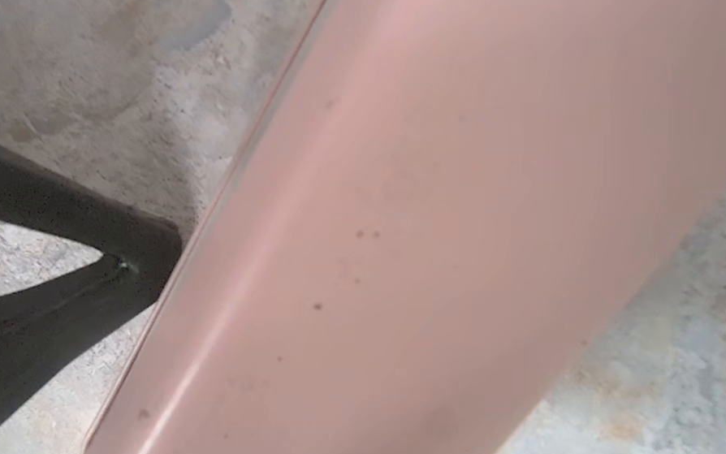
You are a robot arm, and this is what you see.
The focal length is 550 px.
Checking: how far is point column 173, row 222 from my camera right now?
about 14.0 cm
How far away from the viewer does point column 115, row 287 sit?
about 12.0 cm
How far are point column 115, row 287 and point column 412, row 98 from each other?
about 8.4 cm
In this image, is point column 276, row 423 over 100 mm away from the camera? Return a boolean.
false
